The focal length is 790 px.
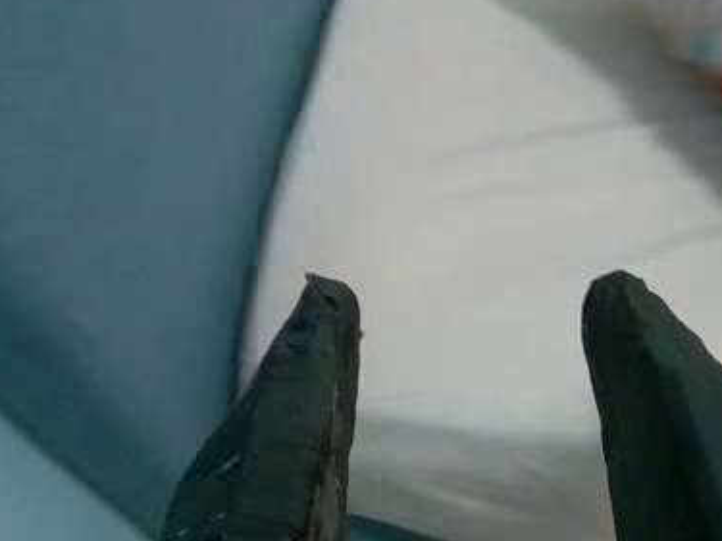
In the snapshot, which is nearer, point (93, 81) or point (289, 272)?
point (93, 81)

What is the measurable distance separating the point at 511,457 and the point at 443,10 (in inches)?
14.96

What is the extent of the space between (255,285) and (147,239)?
0.340 feet

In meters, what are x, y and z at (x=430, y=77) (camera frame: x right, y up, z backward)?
(0.052, 0.146, -0.588)

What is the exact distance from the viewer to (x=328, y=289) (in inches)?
4.01

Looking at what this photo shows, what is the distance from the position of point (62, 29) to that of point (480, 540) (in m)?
0.36

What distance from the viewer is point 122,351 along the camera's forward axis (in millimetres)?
408

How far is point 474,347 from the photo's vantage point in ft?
1.47

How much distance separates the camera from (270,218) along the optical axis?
54.0 cm

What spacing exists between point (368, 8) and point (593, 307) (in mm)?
594

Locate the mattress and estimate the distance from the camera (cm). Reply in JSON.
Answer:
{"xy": [480, 160], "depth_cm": 53.0}

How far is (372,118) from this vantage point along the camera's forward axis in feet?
1.88

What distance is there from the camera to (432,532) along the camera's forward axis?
1.642ft

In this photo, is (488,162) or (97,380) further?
(488,162)

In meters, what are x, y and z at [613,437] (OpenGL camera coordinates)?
(0.029, -0.019, -0.092)

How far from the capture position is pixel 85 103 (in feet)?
1.18

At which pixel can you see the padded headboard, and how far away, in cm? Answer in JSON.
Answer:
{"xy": [14, 24], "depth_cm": 31.1}

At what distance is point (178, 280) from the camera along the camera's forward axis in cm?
45.5
